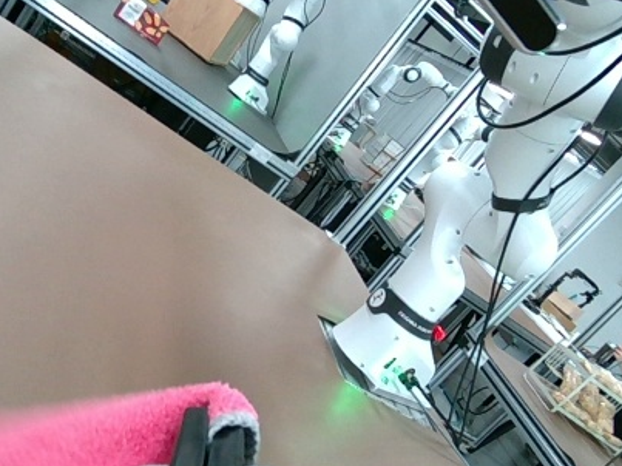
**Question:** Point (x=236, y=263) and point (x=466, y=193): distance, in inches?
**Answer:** 16.9 in

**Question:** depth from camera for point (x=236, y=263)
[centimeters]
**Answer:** 112.1 cm

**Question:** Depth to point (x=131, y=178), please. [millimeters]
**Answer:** 1104 mm

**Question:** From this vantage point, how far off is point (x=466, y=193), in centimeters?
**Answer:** 105.4 cm

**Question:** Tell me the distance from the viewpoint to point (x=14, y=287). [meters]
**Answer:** 0.614 m

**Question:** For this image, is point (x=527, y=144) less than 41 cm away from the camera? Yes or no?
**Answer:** no

